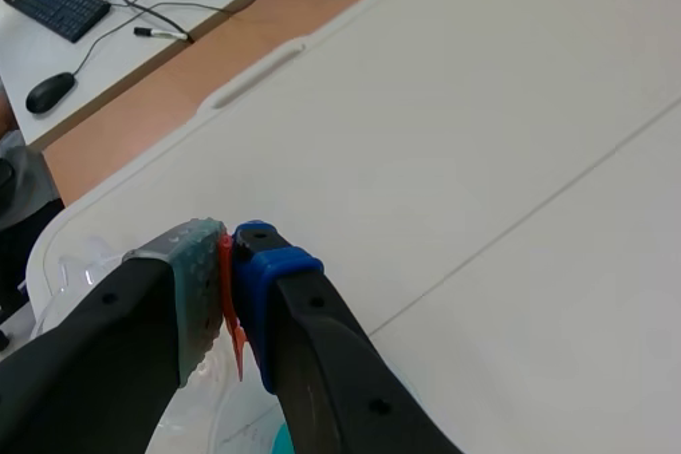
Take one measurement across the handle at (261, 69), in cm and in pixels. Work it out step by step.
Real size ≈ 12.3 cm
Opposite edges: (198, 113), (304, 40)
Size in the image = √((304 − 198)² + (113 − 40)²) = 129 px
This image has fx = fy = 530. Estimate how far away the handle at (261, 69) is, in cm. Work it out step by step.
Depth = focal length × real size ÷ size in the image = 530 × 12.3 ÷ 129 = 50.5 cm
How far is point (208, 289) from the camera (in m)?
0.12
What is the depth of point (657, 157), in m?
0.32
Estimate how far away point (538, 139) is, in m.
0.35
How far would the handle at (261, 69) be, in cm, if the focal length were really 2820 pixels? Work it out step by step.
Depth = focal length × real size ÷ size in the image = 2820 × 12.3 ÷ 129 = 268.9 cm
